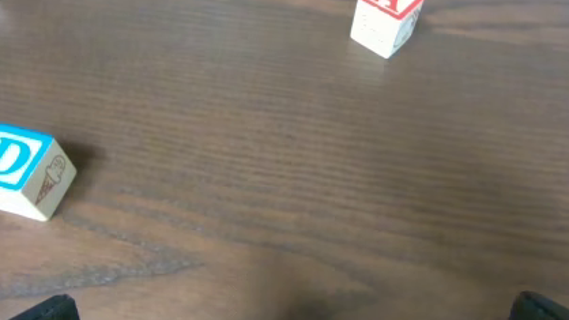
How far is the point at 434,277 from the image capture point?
0.668 ft

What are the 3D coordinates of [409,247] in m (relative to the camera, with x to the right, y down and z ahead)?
(0.060, 0.042, 0.211)

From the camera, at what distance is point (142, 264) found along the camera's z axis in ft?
0.660

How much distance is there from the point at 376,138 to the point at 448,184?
45mm

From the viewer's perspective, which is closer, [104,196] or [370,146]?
[104,196]

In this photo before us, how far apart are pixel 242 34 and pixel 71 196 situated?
141mm

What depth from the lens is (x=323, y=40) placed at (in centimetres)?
28.3

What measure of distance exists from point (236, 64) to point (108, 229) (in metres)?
0.121

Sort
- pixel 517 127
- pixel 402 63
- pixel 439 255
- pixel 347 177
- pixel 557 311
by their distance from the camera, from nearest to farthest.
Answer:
pixel 557 311 → pixel 439 255 → pixel 347 177 → pixel 517 127 → pixel 402 63

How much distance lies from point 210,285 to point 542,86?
22.9cm

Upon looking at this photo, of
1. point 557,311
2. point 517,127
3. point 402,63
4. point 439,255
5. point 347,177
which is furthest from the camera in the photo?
point 402,63

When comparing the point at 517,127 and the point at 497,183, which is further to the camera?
the point at 517,127

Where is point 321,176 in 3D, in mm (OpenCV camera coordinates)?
(19, 9, 230)

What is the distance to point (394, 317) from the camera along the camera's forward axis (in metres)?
0.194

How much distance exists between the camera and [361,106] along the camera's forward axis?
255mm

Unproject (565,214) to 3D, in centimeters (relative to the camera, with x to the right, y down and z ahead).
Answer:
(14.4, 2.8, 22.4)

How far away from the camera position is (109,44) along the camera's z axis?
10.74 inches

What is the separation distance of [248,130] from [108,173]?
0.076m

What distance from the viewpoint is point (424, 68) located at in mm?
274

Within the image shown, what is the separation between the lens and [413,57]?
0.278 meters

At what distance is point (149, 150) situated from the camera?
234 mm

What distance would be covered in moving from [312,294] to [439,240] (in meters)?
0.068

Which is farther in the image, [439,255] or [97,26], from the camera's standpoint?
[97,26]
